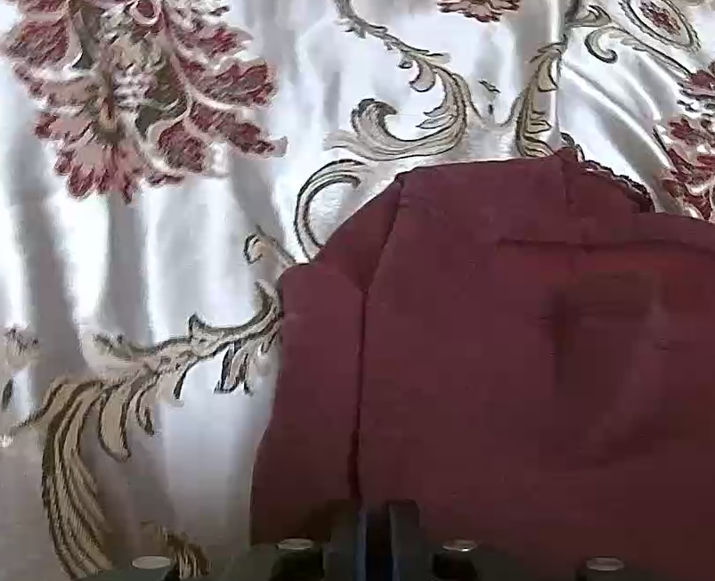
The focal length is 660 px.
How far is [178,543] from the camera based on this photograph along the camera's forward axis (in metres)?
0.177

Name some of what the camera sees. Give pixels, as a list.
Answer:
- small maroon garment (680, 385)

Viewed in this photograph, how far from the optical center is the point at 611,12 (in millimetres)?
443

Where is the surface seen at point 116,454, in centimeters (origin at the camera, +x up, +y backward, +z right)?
(-4.6, -18.1, -7.0)

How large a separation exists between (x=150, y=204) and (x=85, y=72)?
6.7cm

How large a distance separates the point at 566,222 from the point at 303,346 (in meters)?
0.128

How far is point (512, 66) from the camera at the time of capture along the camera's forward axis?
0.384 meters

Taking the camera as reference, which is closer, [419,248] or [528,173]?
[419,248]

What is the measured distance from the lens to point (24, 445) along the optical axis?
166mm

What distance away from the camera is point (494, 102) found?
0.362 m

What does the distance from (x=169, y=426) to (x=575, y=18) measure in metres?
0.397

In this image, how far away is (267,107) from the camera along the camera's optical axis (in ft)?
1.064

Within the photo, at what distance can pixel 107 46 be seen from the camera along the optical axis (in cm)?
27.4

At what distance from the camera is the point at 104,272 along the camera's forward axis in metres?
0.224

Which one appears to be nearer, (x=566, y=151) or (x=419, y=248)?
(x=419, y=248)

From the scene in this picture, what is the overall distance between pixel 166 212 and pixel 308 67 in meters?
0.135

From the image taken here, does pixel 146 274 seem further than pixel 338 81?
No

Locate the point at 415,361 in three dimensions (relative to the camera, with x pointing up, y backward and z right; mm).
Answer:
(-20, -191, 17)
